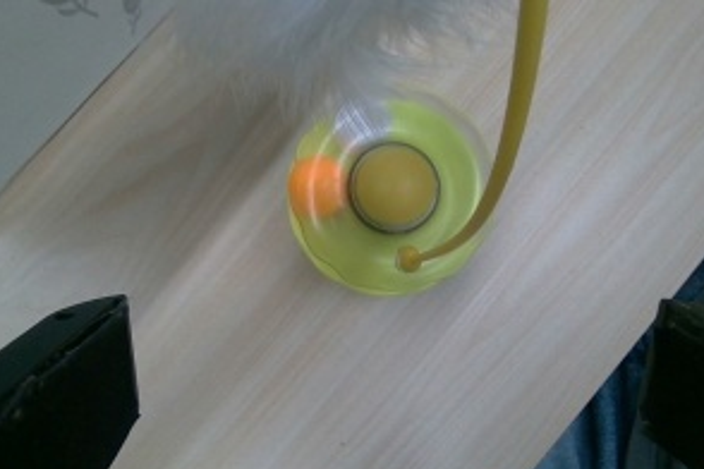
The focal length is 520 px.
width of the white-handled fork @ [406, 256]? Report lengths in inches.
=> Not visible.
Please report the distance between the lens and the toy @ [389, 197]. Report lengths in inches.
=> 8.1 in.
Measure the width of the orange ball @ [314, 187] from the image. Report lengths in inches.
=> 0.9 in.
